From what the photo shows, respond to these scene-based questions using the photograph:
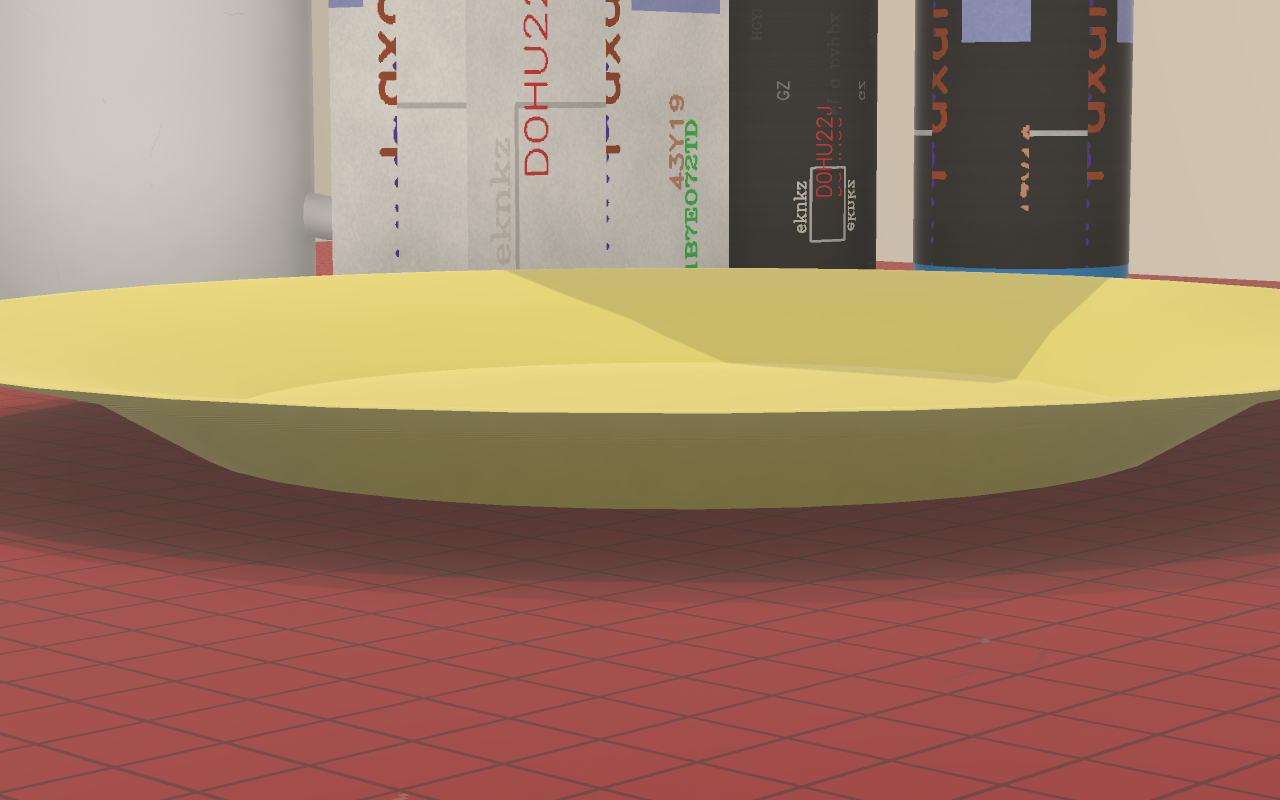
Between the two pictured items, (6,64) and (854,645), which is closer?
(854,645)

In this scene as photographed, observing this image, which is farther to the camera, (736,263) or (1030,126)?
(736,263)

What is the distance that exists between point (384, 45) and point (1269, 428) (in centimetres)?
20.2

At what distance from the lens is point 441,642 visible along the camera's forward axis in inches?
9.17

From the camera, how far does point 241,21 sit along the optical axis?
555 millimetres

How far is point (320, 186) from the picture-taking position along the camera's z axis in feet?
16.977

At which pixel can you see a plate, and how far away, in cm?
(660, 366), 43.4 cm

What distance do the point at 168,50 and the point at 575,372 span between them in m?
0.165

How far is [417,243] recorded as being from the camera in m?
0.505

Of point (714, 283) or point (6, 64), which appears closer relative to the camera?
point (714, 283)

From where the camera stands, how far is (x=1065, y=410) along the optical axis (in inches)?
10.77

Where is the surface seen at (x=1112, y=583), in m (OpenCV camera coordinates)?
(0.047, 0.018, 0.260)

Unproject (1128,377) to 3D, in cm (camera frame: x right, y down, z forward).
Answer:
(7.4, -0.3, 39.5)

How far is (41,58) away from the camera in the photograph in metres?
0.546

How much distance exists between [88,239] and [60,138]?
0.022 m

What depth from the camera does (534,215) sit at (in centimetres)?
51.2

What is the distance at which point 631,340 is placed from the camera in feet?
1.472
